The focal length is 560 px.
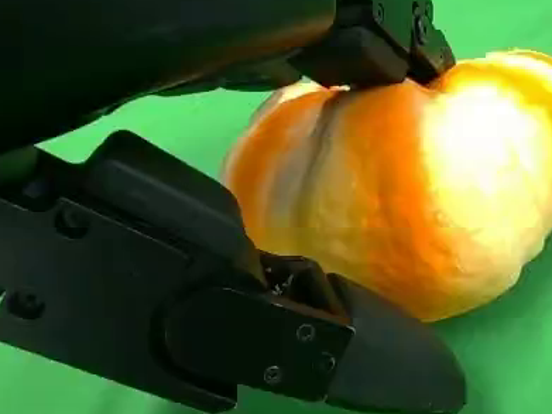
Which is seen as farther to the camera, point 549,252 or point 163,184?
point 549,252

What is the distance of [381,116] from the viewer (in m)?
0.118

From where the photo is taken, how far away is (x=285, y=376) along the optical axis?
8.9 centimetres

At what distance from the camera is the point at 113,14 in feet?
0.205

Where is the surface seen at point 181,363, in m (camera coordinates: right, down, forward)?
(-0.014, 0.023, 0.086)

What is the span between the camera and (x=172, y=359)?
0.283 feet

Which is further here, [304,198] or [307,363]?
[304,198]

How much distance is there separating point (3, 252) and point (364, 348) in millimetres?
55

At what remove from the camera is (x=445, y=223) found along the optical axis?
0.113 meters

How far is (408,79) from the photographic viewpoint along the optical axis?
0.125 m

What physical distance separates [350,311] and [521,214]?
51 mm

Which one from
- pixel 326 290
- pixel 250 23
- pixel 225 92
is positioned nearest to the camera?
pixel 250 23

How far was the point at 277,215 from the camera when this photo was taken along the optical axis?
0.132 metres

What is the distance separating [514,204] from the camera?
117 mm

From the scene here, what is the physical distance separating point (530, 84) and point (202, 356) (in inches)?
3.79

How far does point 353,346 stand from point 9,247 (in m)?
0.052

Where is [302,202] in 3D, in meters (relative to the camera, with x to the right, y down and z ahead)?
(0.006, -0.001, 0.126)

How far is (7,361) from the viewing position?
0.196m

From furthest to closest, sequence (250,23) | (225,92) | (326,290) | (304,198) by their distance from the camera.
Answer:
(225,92) → (304,198) → (326,290) → (250,23)

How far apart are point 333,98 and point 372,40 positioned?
0.022 metres

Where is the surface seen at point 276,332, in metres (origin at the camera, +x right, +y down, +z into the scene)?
(0.000, 0.019, 0.087)

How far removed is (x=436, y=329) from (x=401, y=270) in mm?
34

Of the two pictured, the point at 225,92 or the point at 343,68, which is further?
the point at 225,92
